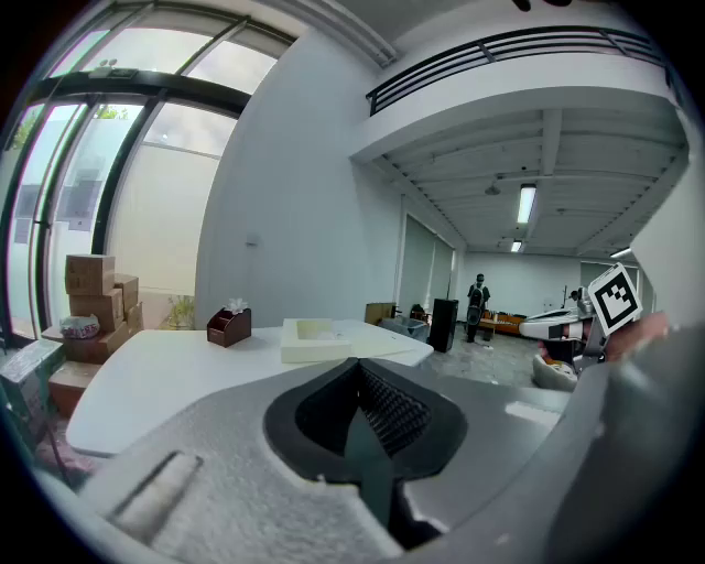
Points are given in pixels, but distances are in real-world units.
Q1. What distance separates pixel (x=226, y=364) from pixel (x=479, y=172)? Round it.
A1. 3.0 meters

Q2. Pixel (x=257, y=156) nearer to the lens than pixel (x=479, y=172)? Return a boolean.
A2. True

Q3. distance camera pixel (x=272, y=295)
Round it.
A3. 1.3 meters

